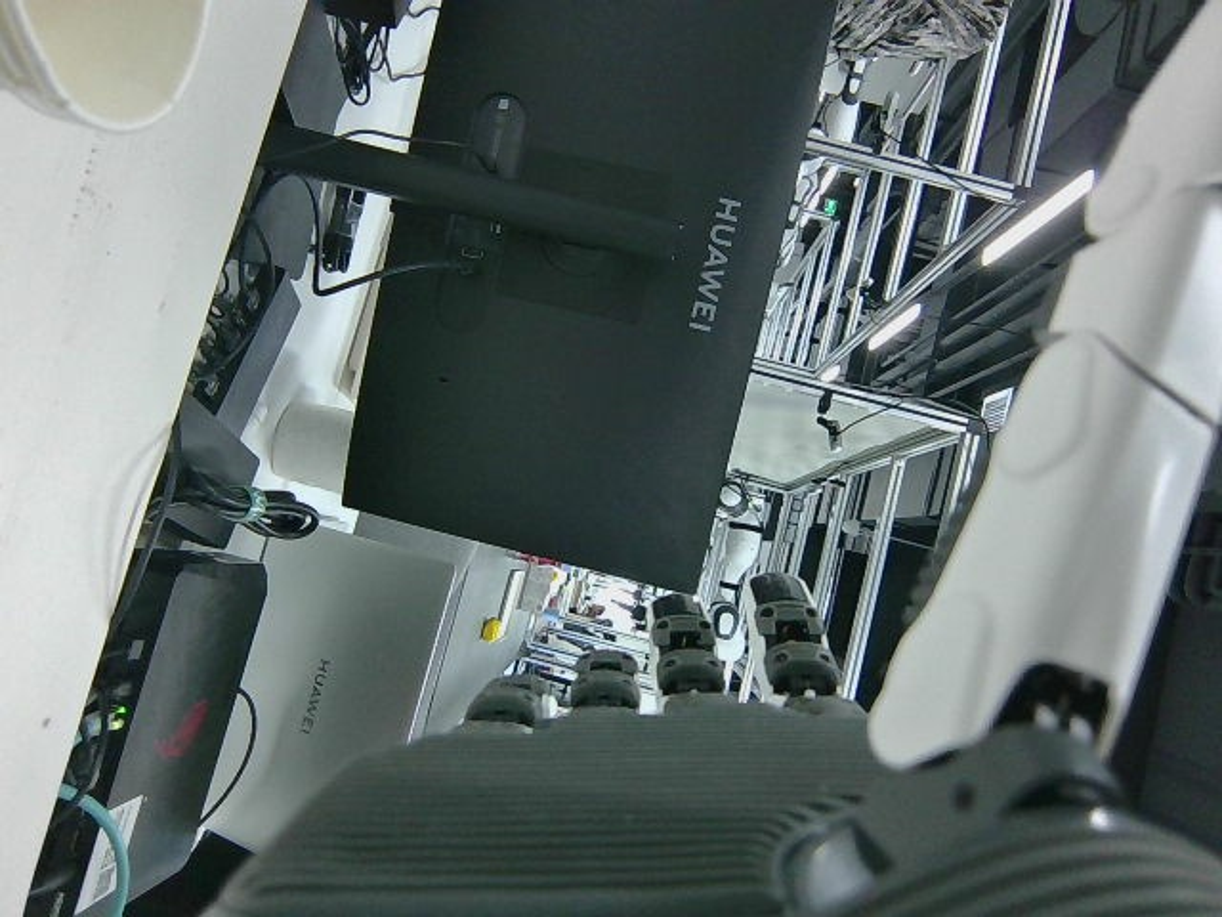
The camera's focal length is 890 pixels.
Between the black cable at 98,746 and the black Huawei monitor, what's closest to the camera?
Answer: I'd say the black cable.
